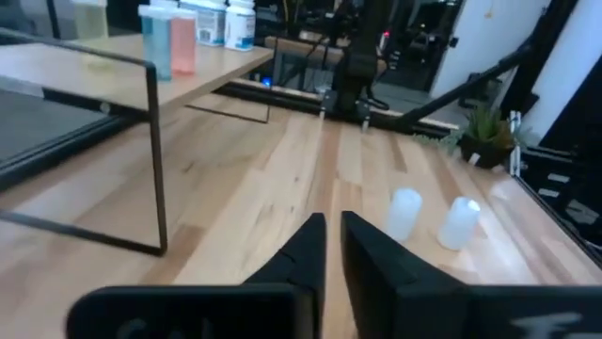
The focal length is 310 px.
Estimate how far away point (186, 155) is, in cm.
47.2
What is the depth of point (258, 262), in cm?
31.1
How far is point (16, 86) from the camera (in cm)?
22.9
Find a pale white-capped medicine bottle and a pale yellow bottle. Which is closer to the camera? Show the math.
Pale white-capped medicine bottle: at (241, 24), depth ≈ 49.7 cm
Pale yellow bottle: at (95, 38), depth ≈ 28.1 cm
Compare the depths: 28.1 < 49.7
Closer to the camera: pale yellow bottle
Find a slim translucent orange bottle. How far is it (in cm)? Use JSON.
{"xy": [182, 15], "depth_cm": 29.3}
